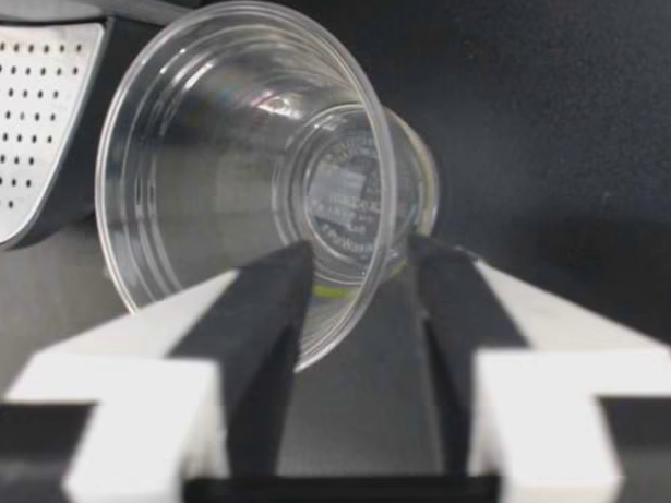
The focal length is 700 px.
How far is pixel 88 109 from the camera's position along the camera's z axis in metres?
0.259

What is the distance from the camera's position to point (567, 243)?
0.197 meters

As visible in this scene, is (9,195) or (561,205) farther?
(9,195)

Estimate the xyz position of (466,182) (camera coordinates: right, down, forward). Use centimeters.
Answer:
(4.0, -2.1, 21.1)

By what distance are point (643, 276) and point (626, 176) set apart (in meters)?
0.027

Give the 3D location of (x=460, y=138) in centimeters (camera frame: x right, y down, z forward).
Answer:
(3.8, -3.4, 21.1)

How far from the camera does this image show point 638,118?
0.186 m

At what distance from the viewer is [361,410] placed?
0.760ft

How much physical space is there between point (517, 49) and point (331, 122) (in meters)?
0.060

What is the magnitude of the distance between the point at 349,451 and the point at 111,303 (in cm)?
12.3

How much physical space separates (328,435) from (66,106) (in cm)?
15.5

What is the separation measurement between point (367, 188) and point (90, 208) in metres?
0.133

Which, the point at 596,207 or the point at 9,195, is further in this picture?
the point at 9,195

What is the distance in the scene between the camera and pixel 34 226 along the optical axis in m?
0.280

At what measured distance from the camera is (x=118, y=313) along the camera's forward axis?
11.46 inches

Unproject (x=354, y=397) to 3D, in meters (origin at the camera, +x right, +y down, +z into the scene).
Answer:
(0.006, 0.049, 0.233)

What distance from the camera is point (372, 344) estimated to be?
22.9 centimetres

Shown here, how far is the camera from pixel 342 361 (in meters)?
0.235

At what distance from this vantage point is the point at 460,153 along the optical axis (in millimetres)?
211

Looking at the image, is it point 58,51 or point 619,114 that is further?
point 58,51

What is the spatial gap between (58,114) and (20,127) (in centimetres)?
2.3
